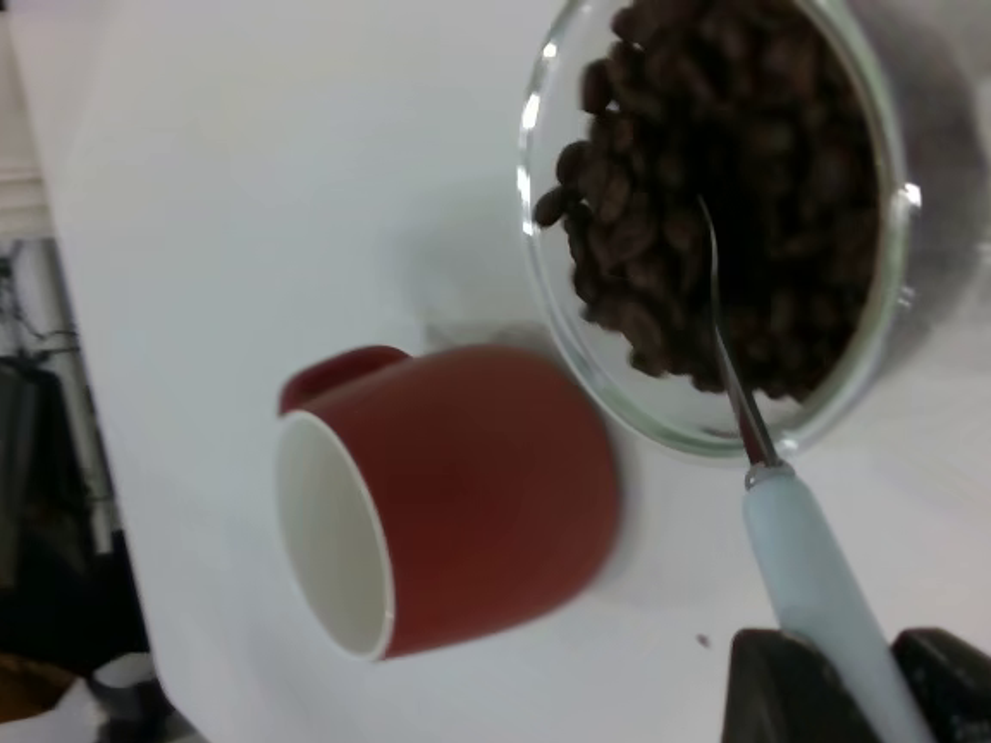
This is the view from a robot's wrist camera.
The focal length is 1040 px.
**Question:** Trimming the image upward from its lower edge, which of the handle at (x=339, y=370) or the red cup is the first to be trimmed off?
**Answer:** The red cup.

**Question:** Ranking the objects by how close they appear to the image's bottom edge, closest first, does the red cup rank above the handle?
**Answer:** Yes.

**Question:** Would rotating the camera to the left push the handle further from the centre of view?
**Answer:** No.

**Question:** Would the handle be in the half of this photo touching the neighbouring image if the neighbour went on the right?
**Answer:** No.

